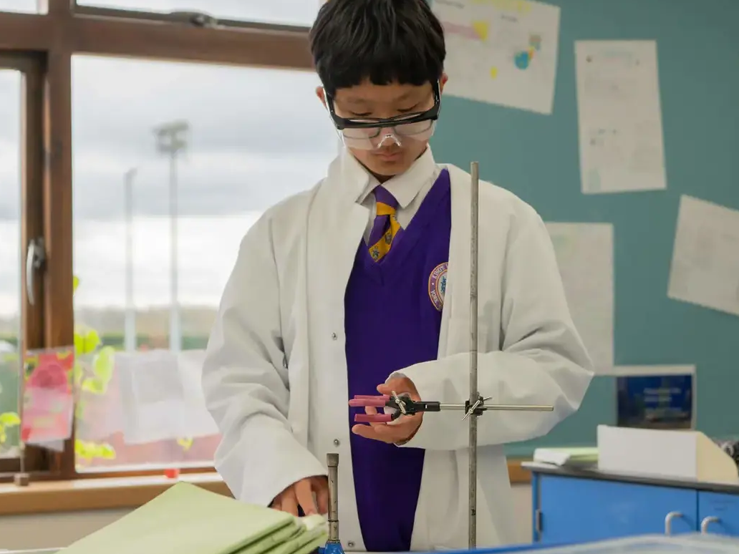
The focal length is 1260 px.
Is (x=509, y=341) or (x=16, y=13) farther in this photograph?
(x=16, y=13)

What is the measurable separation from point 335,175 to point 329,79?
162mm

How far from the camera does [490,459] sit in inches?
61.4

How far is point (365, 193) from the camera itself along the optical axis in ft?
5.30

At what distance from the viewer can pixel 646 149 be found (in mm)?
3688

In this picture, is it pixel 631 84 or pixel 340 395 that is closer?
pixel 340 395

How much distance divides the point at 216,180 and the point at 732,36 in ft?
5.48

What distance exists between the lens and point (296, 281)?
159 centimetres

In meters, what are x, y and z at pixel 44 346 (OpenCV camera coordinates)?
(-0.79, 0.17, 3.06)

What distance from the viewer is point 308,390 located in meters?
1.57

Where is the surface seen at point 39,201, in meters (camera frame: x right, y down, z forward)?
(-0.81, -0.19, 3.09)

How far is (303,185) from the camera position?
3.37 meters

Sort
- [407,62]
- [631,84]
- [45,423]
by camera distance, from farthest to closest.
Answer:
[631,84] → [45,423] → [407,62]

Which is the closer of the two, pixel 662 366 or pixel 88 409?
pixel 88 409

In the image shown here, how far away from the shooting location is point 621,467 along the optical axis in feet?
9.02

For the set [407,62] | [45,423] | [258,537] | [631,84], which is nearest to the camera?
[258,537]

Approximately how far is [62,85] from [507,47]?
1220mm

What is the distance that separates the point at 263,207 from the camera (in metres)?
3.31

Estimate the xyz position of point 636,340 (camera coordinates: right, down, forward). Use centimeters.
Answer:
(78, 18, 367)

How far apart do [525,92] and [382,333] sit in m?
2.08

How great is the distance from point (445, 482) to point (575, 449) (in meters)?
1.69

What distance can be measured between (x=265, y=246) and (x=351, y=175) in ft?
0.47

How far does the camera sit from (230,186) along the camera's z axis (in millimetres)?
3284
